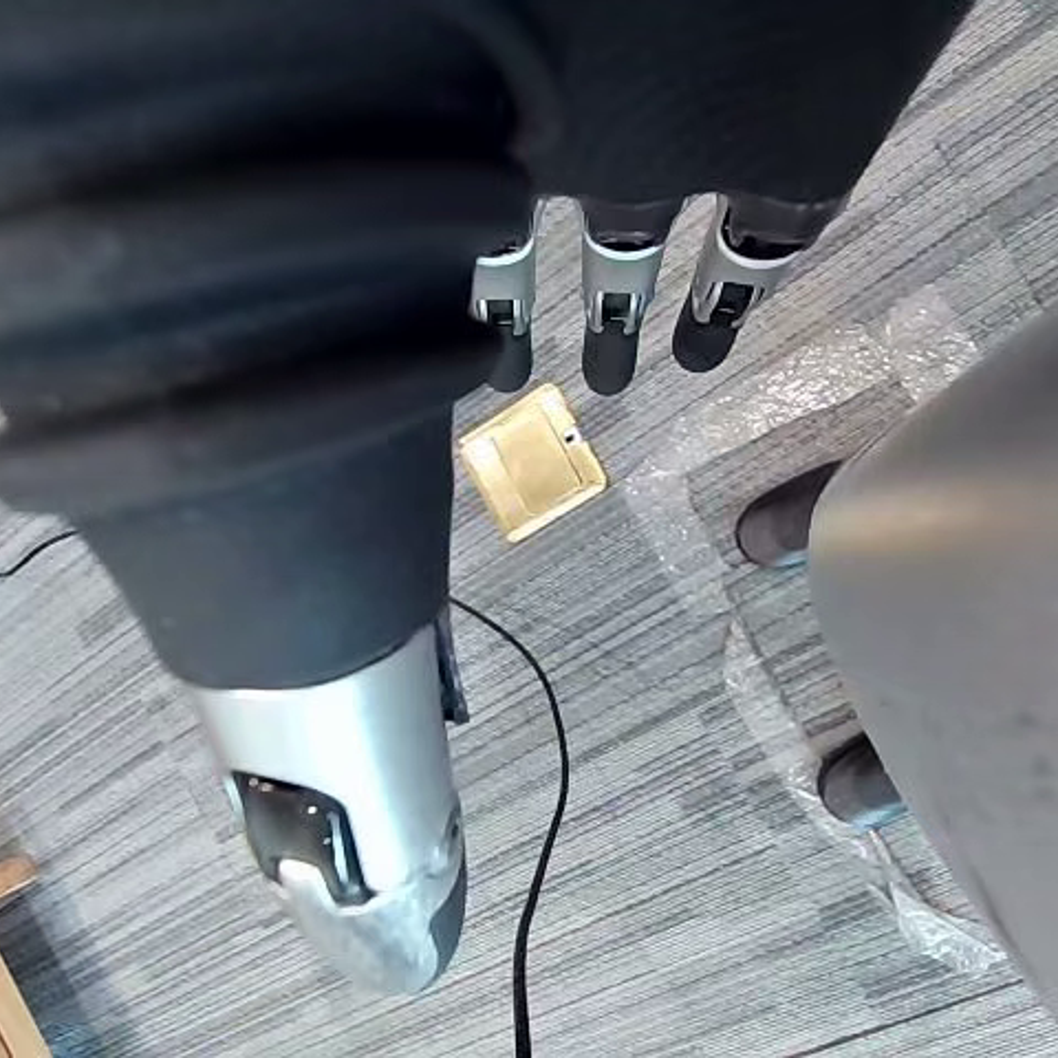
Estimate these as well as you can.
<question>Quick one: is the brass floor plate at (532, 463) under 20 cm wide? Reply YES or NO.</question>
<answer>YES</answer>
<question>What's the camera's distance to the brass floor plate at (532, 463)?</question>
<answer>628 mm</answer>
